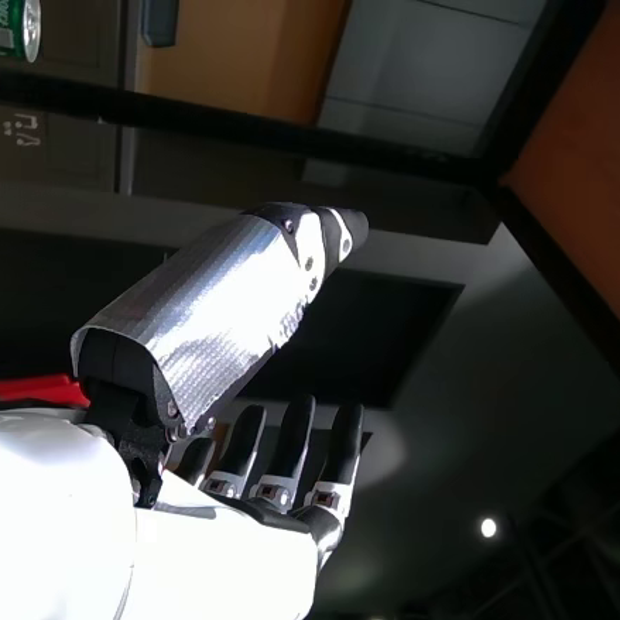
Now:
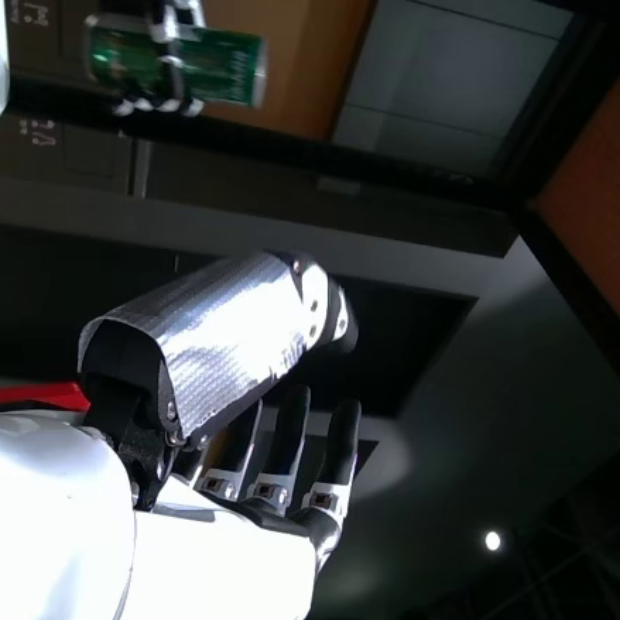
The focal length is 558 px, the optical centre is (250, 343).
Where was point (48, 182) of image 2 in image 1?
[34, 183]
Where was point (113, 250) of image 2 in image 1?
[101, 249]
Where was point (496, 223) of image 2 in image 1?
[479, 212]
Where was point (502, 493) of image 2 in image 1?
[496, 480]
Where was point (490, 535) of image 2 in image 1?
[486, 523]
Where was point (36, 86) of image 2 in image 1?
[15, 77]
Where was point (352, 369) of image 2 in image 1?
[343, 361]
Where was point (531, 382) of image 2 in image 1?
[521, 368]
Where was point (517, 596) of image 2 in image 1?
[515, 583]
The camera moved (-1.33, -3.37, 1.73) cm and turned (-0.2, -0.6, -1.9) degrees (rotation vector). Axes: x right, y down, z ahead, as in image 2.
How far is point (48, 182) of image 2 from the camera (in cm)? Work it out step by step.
Match in image 1: (34, 183)
Lens distortion: small
Without the rotation = (34, 183) rotated by (0.2, 0.6, 1.9) degrees = (46, 175)
Parallax in y = 175 - 182 = -7 px, too small to triangulate
Estimated depth: about 219.4 cm
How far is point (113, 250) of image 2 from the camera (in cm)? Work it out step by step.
Match in image 1: (101, 249)
Lens distortion: small
Without the rotation = (101, 249) rotated by (0.2, 0.6, 1.9) degrees = (110, 242)
Parallax in y = 242 - 250 = -8 px, too small to triangulate
Estimated depth: about 244.2 cm
